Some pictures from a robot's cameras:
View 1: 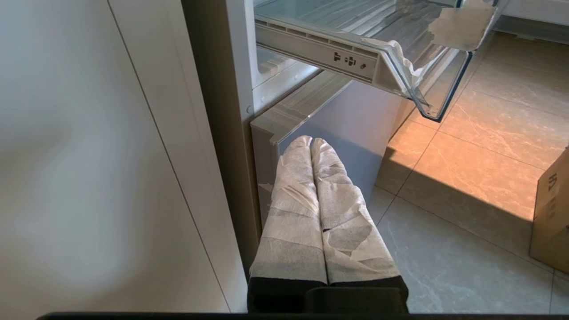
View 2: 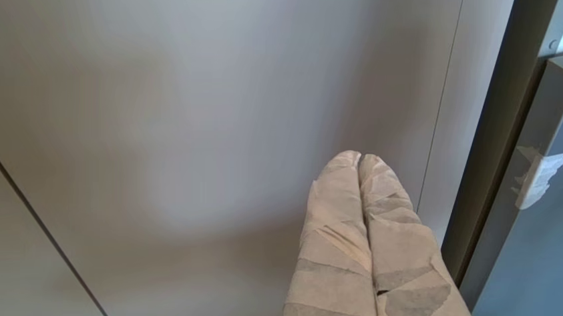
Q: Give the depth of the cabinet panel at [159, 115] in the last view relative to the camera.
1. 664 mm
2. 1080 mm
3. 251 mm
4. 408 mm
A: 4.
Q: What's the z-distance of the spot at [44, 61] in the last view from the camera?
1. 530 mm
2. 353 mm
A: 2.
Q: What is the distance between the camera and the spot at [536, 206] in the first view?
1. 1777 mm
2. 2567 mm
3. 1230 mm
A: 3.
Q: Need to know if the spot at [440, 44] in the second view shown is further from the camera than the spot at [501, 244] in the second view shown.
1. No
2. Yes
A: 1.
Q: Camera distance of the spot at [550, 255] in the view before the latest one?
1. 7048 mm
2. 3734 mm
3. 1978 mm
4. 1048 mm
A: 4.
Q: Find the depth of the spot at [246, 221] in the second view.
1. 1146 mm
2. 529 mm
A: 2.
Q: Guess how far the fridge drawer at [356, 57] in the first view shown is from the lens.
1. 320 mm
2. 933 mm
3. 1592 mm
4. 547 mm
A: 1.
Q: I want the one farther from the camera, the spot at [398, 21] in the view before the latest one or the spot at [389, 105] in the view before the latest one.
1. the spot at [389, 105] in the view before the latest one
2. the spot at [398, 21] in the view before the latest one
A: 1.
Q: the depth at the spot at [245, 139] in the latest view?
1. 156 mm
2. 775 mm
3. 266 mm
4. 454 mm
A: 4.
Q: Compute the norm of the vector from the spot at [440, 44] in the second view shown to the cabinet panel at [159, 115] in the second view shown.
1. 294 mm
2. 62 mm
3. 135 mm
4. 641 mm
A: 1.
